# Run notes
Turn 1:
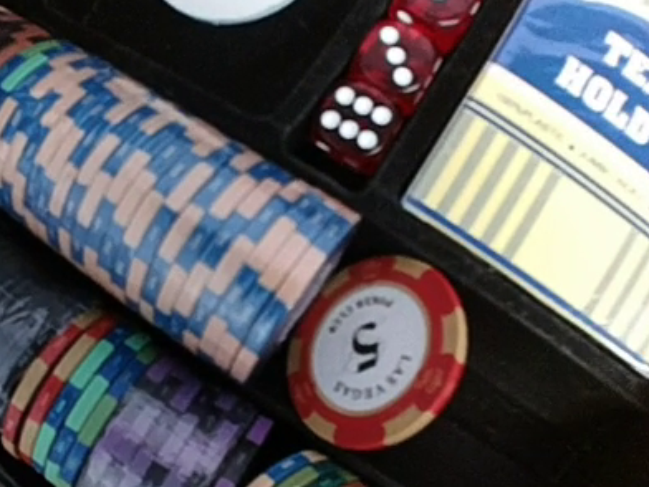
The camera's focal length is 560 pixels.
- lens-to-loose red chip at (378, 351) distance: 11cm
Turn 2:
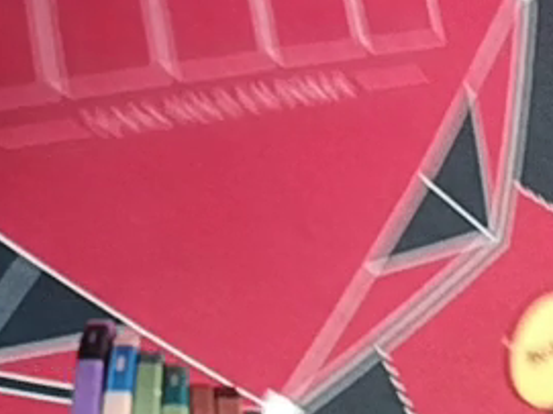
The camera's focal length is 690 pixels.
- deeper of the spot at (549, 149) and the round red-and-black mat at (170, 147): the spot at (549, 149)
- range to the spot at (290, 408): 24cm
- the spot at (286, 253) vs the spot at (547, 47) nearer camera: the spot at (286, 253)
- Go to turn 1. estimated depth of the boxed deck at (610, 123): 10cm
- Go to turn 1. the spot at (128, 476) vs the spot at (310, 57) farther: the spot at (310, 57)
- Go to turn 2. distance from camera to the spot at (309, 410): 24cm
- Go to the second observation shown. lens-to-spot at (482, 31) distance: 27cm
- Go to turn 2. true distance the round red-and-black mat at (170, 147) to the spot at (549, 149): 16cm
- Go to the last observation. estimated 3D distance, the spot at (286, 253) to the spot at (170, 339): 5cm
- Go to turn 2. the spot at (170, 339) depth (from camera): 22cm
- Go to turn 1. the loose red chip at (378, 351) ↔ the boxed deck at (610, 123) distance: 7cm
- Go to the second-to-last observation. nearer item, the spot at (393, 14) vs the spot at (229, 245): the spot at (229, 245)
